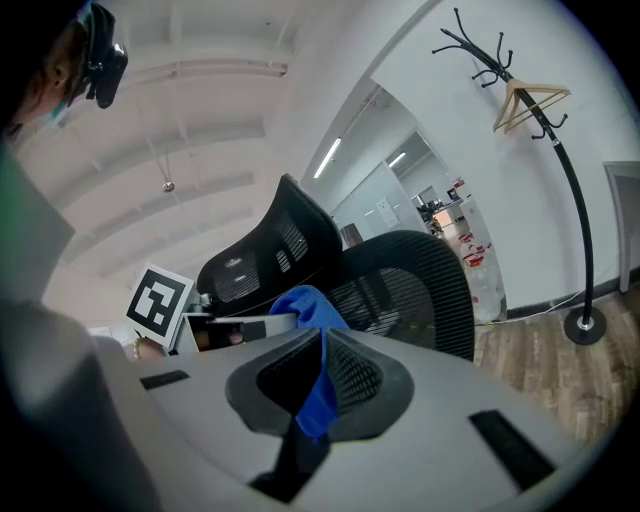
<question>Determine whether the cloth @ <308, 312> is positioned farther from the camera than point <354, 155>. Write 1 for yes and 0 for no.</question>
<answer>0</answer>
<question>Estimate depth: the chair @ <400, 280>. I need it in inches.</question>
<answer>6.3 inches, roughly.</answer>
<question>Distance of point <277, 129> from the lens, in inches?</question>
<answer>The depth is 74.9 inches.</answer>
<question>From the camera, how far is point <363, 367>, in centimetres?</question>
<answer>The depth is 6.3 centimetres.</answer>
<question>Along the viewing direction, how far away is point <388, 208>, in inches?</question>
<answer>The depth is 124.8 inches.</answer>
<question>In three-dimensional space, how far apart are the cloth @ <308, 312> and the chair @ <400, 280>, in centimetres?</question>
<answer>Around 10.7 centimetres, point to point.</answer>
